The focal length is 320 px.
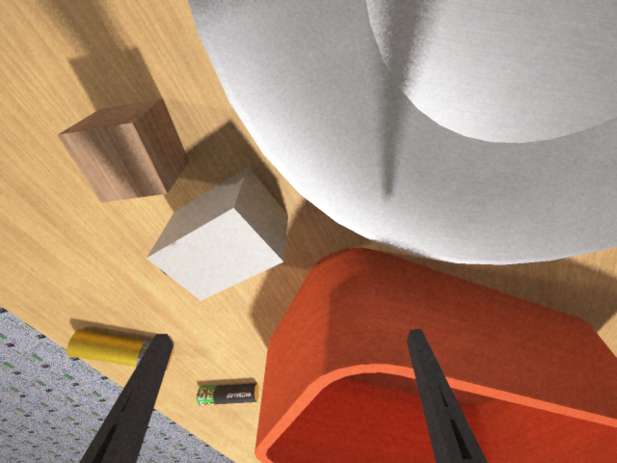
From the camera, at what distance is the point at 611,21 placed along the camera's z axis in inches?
4.34

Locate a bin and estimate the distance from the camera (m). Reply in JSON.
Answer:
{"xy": [471, 349], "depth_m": 0.149}

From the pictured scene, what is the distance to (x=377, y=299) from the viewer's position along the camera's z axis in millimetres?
151

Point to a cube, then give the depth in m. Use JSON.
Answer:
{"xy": [127, 150], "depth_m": 0.116}

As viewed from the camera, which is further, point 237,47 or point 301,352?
point 301,352

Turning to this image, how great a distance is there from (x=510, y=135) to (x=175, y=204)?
0.16 m

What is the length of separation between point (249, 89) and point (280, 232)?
0.06 metres

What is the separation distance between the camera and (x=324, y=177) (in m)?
0.13

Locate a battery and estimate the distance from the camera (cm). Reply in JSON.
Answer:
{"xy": [108, 347], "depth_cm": 22.1}

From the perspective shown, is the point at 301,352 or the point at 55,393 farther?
the point at 55,393

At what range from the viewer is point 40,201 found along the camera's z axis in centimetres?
16.4

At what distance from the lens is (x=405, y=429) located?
250mm

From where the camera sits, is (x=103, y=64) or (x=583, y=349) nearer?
(x=103, y=64)

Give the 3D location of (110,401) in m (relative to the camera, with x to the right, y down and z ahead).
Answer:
(-1.355, 1.164, 2.207)

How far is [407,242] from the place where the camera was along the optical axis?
14.7 cm

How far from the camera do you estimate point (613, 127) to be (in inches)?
5.18

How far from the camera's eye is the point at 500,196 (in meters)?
0.14

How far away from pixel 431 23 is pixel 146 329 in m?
0.24

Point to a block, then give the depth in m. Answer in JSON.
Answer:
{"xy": [223, 236], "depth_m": 0.132}

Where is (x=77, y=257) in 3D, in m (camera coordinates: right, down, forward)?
(-0.134, 0.015, 0.187)
